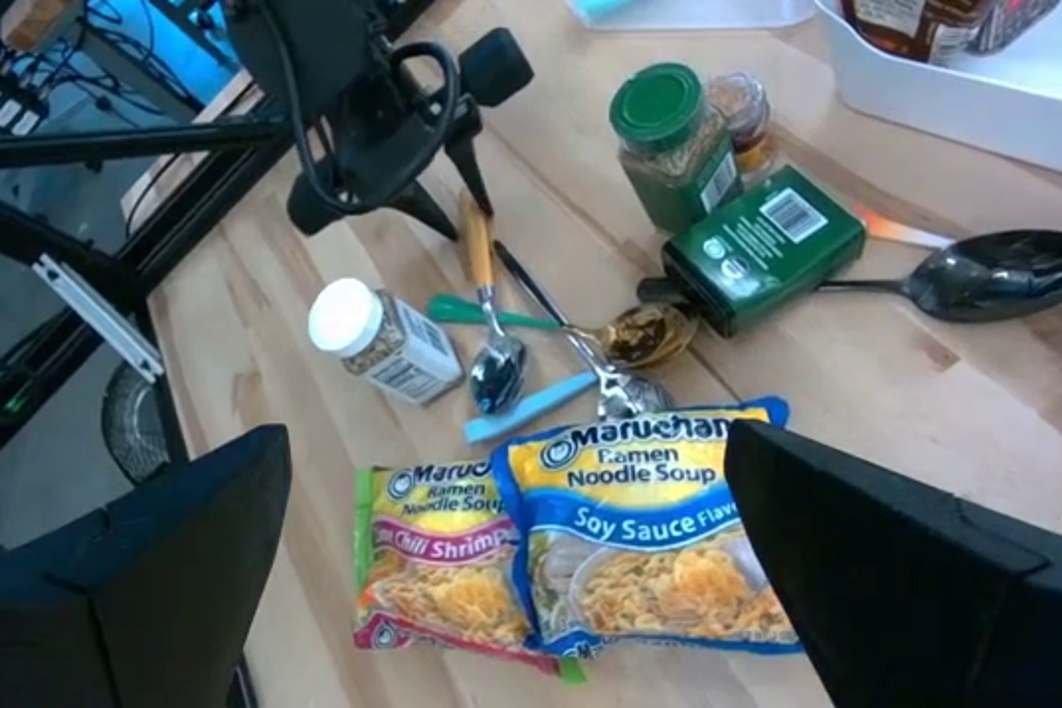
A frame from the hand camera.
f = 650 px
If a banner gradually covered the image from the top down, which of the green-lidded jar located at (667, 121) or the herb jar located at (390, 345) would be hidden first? The green-lidded jar.
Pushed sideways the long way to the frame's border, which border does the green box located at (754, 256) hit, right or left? Left.
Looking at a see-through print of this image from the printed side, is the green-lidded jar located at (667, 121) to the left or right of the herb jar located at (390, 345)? Right.
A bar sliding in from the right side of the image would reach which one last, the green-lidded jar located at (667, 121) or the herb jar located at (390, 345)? The herb jar.
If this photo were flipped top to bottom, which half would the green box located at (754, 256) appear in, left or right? Right.
